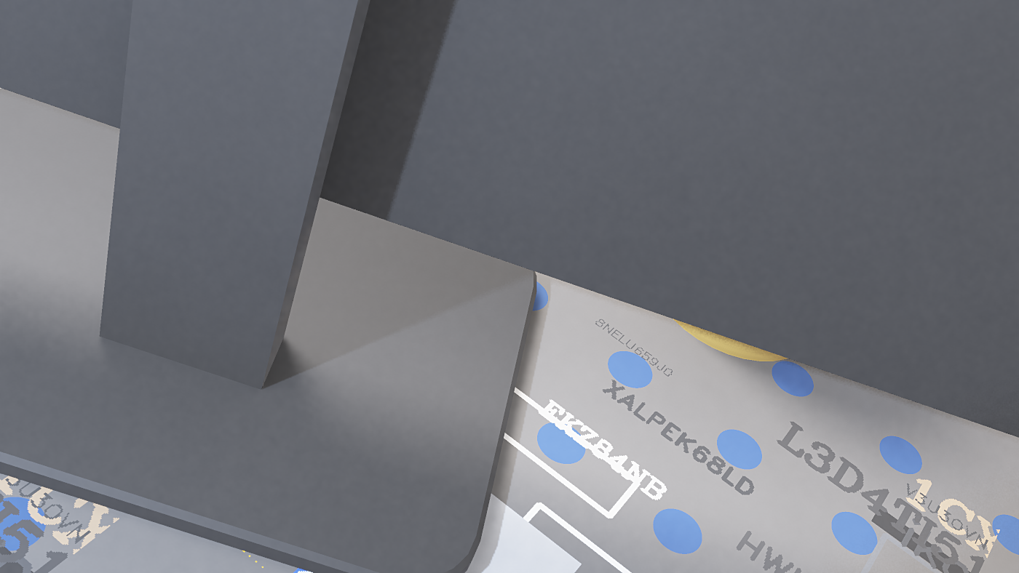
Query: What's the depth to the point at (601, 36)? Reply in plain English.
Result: Seen from the camera, the point at (601, 36) lies at a depth of 33.3 centimeters.
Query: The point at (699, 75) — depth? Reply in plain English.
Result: From the viewpoint of this photo, the point at (699, 75) is 33.6 centimeters away.
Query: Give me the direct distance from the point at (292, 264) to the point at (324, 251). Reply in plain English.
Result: Going straight from the point at (292, 264) to the point at (324, 251) covers 9.3 centimeters.
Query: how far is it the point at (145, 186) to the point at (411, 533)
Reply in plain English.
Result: As the crow flies, the point at (145, 186) to the point at (411, 533) is 13.3 centimeters.
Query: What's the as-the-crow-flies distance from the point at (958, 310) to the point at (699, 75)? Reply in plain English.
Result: The vector from the point at (958, 310) to the point at (699, 75) has a length of 11.2 centimeters.
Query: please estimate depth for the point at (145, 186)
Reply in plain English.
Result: The distance between the lens and the point at (145, 186) is 36.1 centimeters.
